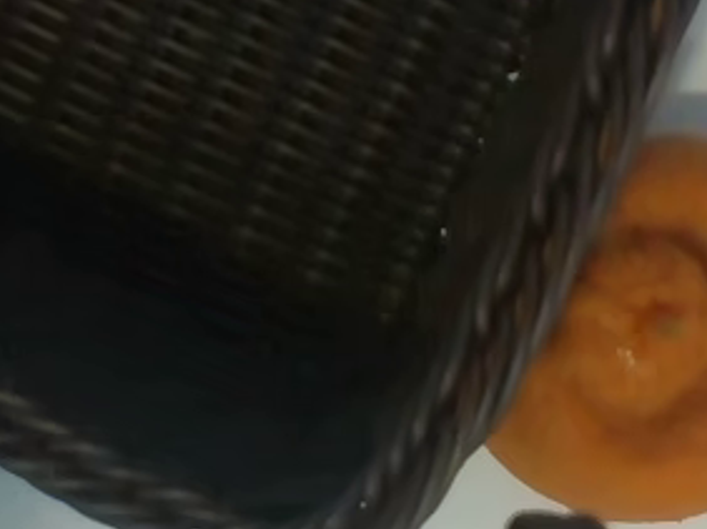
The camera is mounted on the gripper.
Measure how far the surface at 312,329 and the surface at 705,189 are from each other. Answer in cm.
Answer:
11 centimeters
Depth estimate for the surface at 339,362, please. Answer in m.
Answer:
0.35 meters
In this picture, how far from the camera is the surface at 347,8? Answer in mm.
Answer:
356 millimeters
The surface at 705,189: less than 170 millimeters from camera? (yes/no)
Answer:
no
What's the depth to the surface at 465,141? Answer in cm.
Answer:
35 centimeters
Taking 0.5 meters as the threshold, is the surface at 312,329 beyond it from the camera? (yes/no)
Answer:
no
